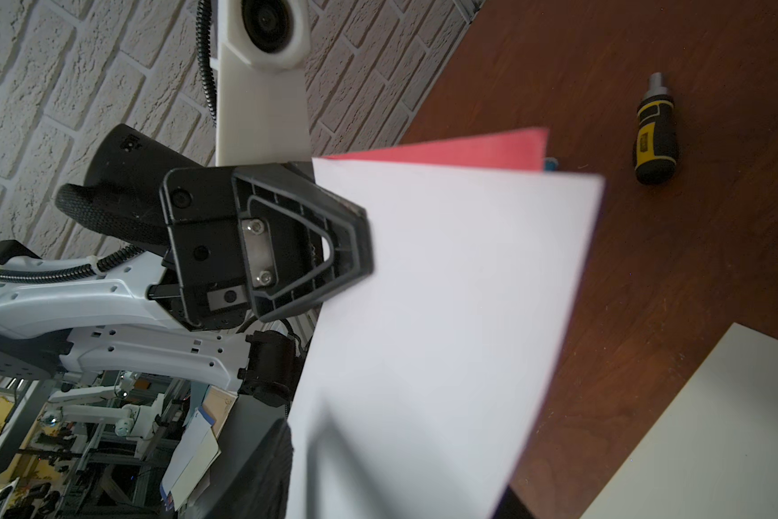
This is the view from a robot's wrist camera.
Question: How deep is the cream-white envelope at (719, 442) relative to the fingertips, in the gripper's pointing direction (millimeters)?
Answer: 60 mm

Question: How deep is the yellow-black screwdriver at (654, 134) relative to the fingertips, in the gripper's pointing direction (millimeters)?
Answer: 222 mm

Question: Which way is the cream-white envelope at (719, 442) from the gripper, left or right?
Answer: right

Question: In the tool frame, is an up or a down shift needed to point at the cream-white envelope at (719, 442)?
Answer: down

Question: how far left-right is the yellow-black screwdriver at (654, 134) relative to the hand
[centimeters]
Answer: 26 cm to the right

